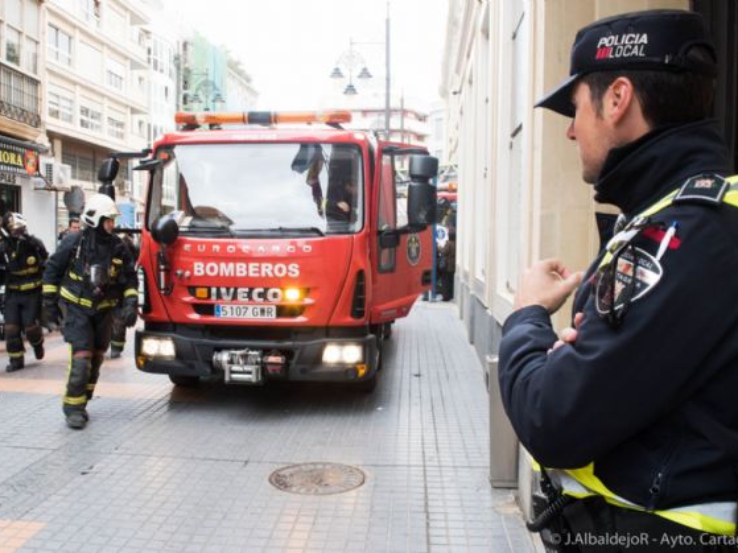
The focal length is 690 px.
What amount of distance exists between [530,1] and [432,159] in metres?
1.95

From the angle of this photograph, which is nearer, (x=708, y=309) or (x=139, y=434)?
(x=708, y=309)

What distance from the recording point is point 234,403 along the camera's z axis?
7.54 m

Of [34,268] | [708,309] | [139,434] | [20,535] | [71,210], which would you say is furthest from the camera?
[71,210]

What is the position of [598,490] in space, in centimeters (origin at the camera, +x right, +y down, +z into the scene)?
(50, 46, 149)

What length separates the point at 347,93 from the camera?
76.7 ft

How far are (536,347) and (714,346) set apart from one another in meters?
0.37

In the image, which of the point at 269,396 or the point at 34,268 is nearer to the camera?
the point at 269,396

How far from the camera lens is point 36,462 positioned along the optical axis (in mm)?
5482

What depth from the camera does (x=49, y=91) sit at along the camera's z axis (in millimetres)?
28956

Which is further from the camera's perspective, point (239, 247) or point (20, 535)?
point (239, 247)

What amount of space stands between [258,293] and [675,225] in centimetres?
563

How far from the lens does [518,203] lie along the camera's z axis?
704 cm

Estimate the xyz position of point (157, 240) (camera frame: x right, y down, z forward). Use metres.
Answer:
(-2.10, -0.35, 6.83)

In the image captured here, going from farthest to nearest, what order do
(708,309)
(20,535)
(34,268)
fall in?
(34,268) → (20,535) → (708,309)

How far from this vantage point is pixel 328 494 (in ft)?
15.9

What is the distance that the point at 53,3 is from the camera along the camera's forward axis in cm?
2910

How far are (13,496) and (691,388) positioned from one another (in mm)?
4790

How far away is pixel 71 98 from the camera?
30738 mm

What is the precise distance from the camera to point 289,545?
4052 mm

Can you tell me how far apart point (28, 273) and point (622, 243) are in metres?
9.36

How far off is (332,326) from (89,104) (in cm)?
2984

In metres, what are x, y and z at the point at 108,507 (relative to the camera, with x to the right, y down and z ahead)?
(-1.74, 1.55, 4.59)
